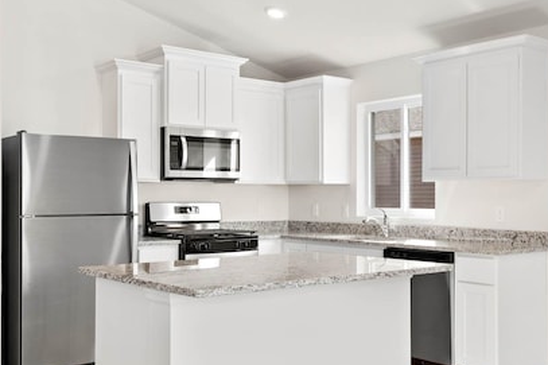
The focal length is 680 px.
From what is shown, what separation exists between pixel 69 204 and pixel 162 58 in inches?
57.8

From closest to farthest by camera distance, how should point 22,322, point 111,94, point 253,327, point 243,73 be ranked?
point 253,327 < point 22,322 < point 111,94 < point 243,73

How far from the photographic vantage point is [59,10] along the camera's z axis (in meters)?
5.34

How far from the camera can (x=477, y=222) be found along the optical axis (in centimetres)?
500

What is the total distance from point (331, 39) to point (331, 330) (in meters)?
3.07

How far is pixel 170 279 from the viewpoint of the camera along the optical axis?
264cm

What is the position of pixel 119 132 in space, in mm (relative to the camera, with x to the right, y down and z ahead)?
(-1174, -377, 5196)

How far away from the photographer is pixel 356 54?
5742 millimetres

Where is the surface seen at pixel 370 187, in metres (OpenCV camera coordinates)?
(0.85, 0.05, 6.00)

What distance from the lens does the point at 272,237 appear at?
5.81 m

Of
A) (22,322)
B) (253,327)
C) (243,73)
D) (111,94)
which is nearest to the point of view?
(253,327)

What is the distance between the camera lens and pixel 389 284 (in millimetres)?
3335

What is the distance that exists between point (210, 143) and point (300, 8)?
130cm

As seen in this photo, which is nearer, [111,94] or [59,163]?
[59,163]

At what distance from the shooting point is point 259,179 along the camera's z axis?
6.07m

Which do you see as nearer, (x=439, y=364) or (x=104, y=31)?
(x=439, y=364)

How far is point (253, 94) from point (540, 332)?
3019 mm

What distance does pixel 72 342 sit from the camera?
14.8ft

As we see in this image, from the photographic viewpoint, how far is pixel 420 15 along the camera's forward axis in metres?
4.79

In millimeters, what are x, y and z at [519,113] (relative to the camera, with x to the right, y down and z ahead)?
(1566, -438, 4382)

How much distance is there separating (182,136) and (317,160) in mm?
1212

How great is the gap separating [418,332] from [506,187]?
3.91 ft

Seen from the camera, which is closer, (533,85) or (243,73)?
(533,85)
